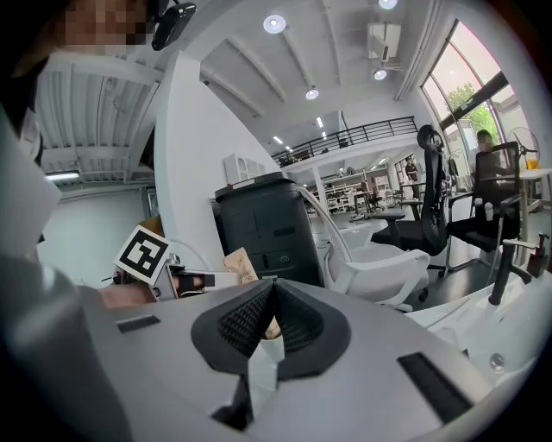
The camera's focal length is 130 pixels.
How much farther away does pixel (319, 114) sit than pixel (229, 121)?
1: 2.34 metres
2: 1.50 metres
1: 2.34 metres
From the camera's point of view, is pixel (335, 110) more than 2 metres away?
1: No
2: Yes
2: Yes
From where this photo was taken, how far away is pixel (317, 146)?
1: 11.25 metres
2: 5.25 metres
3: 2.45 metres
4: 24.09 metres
2: 5.25 metres
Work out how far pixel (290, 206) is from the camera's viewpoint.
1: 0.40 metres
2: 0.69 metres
2: 0.69 metres
